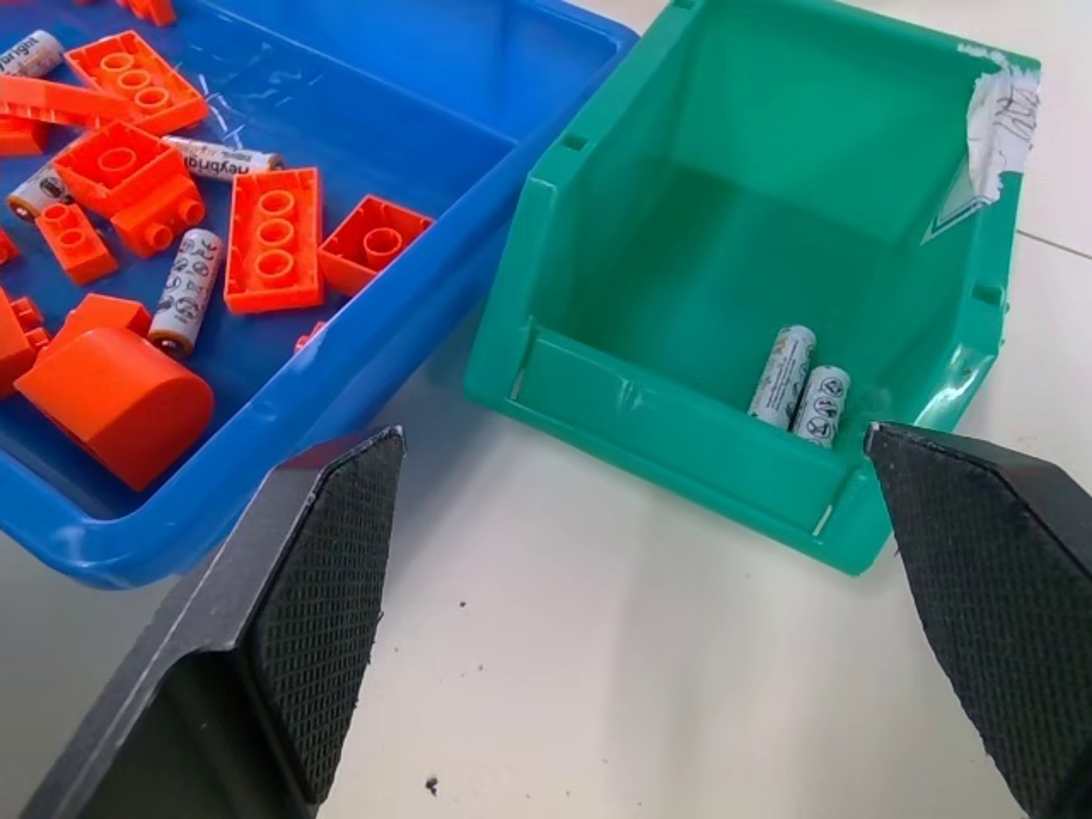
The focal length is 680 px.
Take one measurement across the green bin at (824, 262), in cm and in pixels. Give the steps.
Physical span: about 12.8 cm
Edges: (558, 140), (1000, 343)
Span in the image = sqrt((1000 - 558)^2 + (343 - 140)^2) = 486 px
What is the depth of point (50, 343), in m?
0.204
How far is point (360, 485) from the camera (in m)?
0.083
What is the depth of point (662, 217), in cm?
27.9
